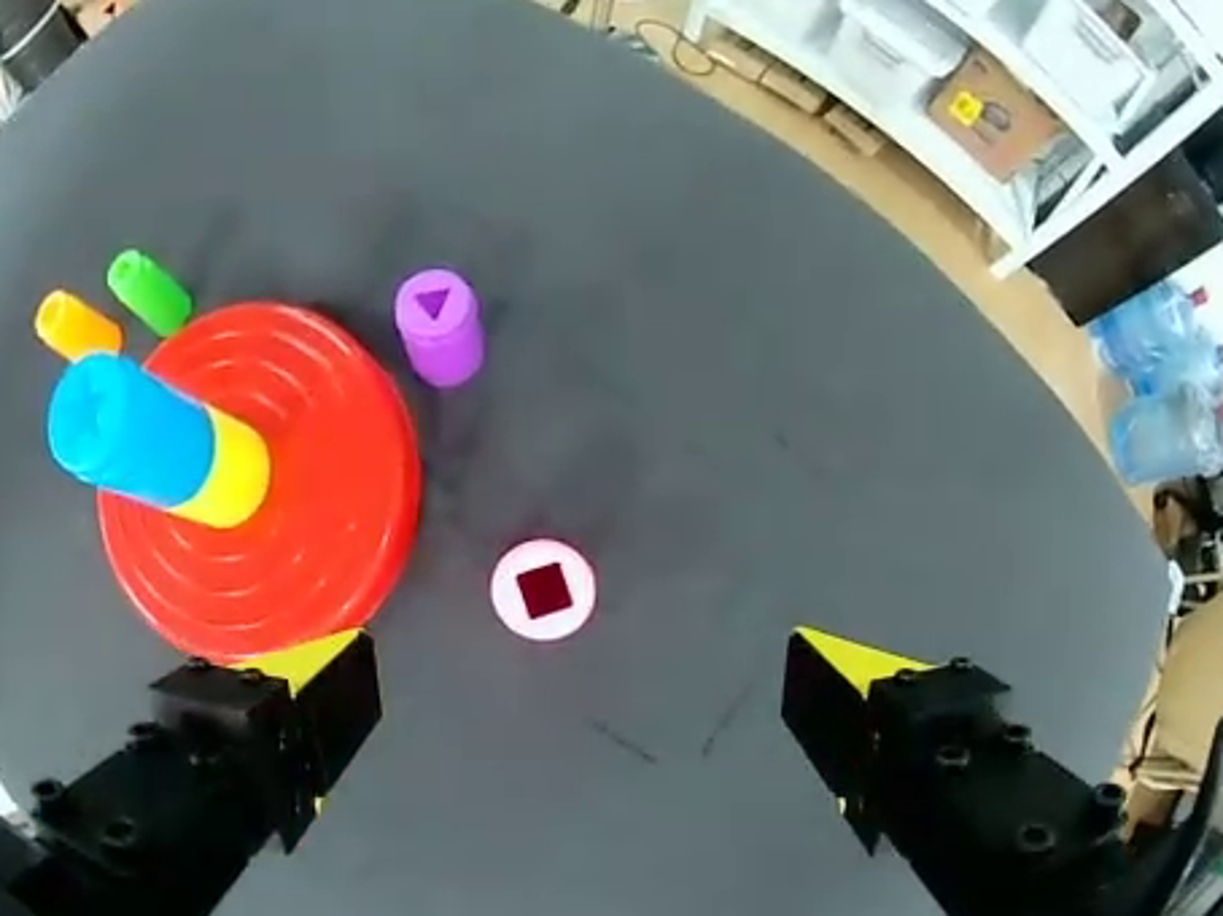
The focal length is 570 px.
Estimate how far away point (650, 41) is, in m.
1.328
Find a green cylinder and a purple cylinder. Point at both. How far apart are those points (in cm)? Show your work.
Green cylinder: at (152, 295), depth ~ 21.5 cm
Purple cylinder: at (437, 324), depth ~ 21.1 cm
Gap in the image plane ~ 16.6 cm
Depth gap = 21.5 - 21.1 = 0.4 cm
Total distance = sqrt(gap in the image plane**2 + depth gap**2) = sqrt(16.6**2 + 0.4**2) = 16.6 cm
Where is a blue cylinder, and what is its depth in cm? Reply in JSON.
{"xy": [127, 432], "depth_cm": 12.3}
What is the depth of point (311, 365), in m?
0.229
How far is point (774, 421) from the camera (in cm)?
27.6
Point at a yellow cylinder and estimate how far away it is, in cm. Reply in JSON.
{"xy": [235, 486], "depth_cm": 19.0}
